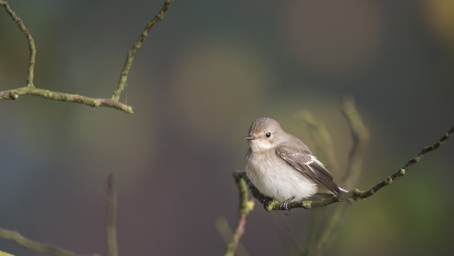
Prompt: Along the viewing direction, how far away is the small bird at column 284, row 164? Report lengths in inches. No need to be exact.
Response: 18 in

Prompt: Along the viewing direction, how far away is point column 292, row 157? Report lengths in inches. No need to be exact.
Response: 18 in

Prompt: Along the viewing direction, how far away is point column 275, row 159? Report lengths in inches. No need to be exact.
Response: 18 in

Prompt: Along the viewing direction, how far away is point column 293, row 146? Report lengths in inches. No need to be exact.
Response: 18 in

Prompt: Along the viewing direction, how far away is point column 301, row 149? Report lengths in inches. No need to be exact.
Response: 18 in

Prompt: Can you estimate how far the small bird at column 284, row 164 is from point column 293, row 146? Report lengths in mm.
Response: 19 mm

